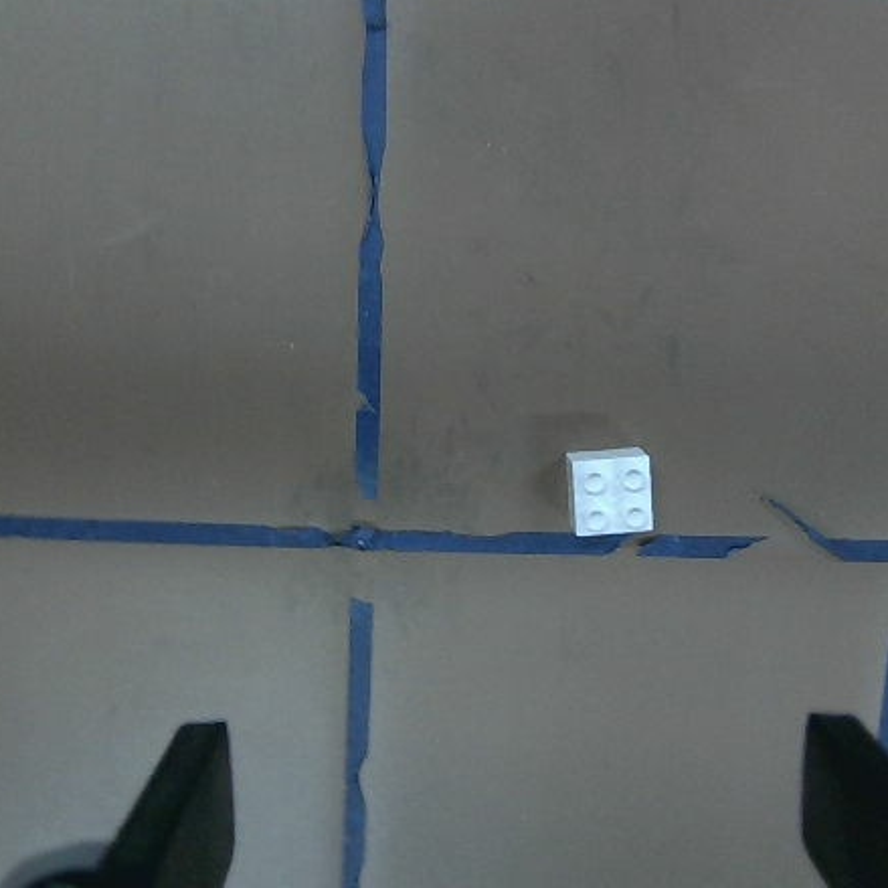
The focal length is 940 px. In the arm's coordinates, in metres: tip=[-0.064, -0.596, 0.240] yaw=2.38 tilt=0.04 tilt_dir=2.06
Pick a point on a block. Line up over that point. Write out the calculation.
Block: at (611, 484)
Spot straight below the gripper: (453, 468)
Offset right in the image ≈ 0.064 m
Offset up in the image ≈ -0.005 m
Image right, in the arm's axes = (cos(yaw), sin(yaw)) = (cos(2.38), sin(2.38)) = (-0.724, 0.690)
Image up, in the arm's axes = (-sin(yaw), cos(yaw)) = (-0.690, -0.724)
Move = offset right · image right + offset up · image up = 0.064 · (-0.724, 0.690) + (-0.005) · (-0.690, -0.724) = (-0.043, 0.048) m
Target = tip + move = (-0.064, -0.596) + (-0.043, 0.048) = (-0.107, -0.548) m
Distance to move = √((-0.043)² + 0.048²) = 0.064 m
Lined up to begin with (within 0.02 m)? 0.064 ≥ 0.02, so no
